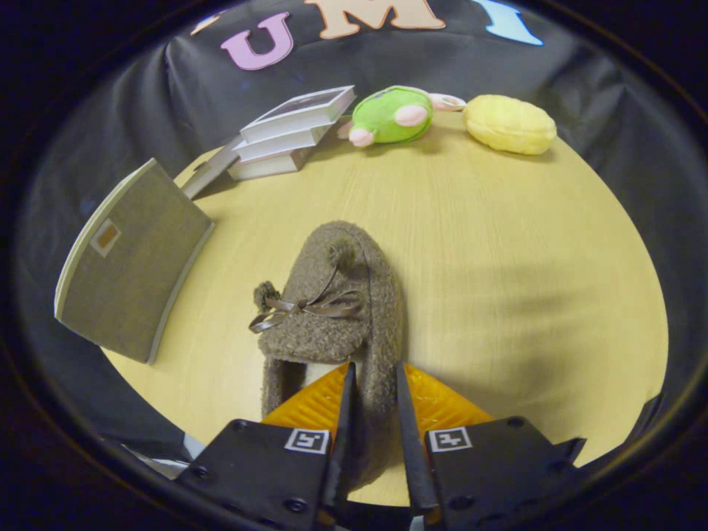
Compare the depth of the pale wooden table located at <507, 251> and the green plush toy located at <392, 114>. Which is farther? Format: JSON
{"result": "green plush toy"}

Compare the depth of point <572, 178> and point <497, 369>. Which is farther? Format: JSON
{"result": "point <572, 178>"}

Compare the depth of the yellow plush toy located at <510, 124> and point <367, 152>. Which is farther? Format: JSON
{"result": "point <367, 152>"}

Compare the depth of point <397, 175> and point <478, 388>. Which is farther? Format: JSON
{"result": "point <397, 175>"}

